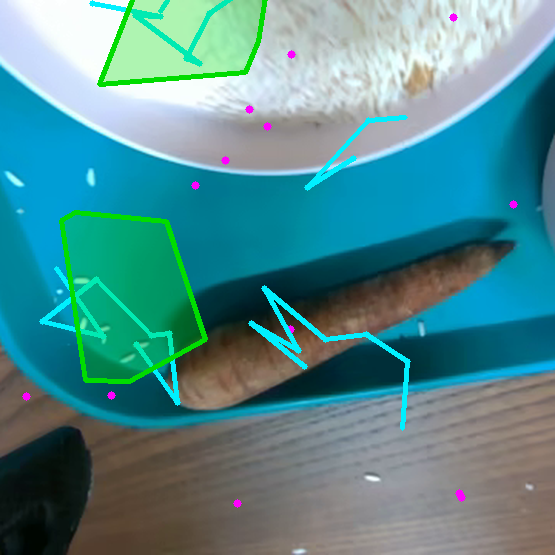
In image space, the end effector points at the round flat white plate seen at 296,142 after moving up.
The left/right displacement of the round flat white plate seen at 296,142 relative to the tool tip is 0.3 in to the left.
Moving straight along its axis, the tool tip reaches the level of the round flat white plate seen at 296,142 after 3.1 in.
